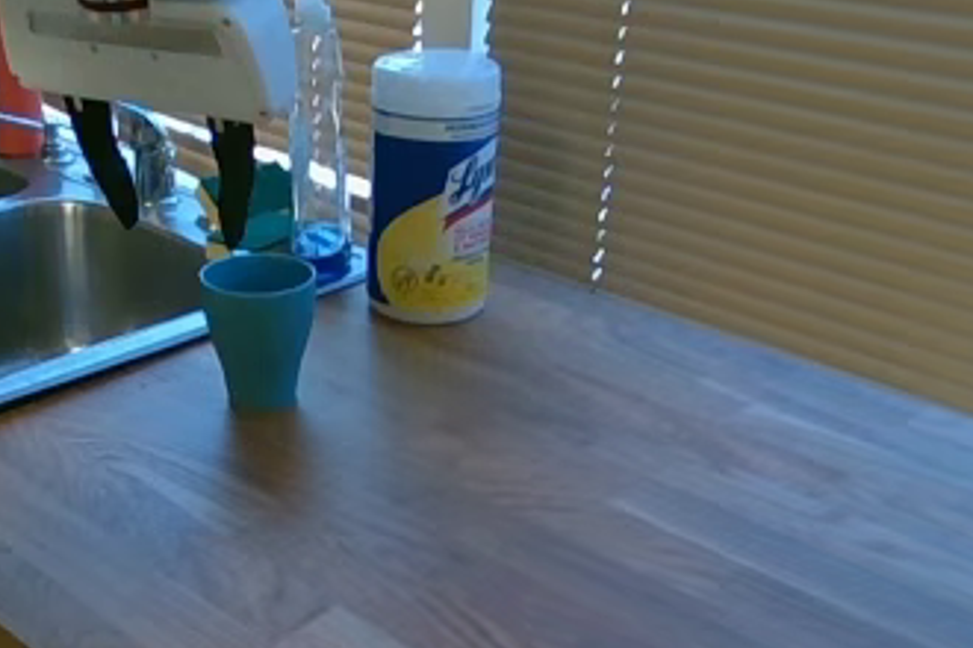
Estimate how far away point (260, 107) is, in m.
0.678
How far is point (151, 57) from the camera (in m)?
0.694
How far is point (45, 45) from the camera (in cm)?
72.8
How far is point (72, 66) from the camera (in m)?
0.728
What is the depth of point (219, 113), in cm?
70.5
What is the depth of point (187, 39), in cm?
67.6
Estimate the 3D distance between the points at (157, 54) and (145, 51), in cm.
0.9
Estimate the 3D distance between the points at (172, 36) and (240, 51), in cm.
5.1
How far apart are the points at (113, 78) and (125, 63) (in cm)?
1.6
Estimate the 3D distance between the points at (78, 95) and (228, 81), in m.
0.129
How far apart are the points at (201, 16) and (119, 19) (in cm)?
6.7
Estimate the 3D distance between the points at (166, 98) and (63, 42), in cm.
7.7
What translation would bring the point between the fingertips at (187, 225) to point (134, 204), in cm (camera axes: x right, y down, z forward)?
-3.8, -1.6, 0.8
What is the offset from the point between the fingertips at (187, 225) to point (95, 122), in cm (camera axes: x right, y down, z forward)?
-5.5, -5.9, -3.8
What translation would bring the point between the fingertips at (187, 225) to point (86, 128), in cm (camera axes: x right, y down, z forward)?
-6.2, -5.7, -3.1
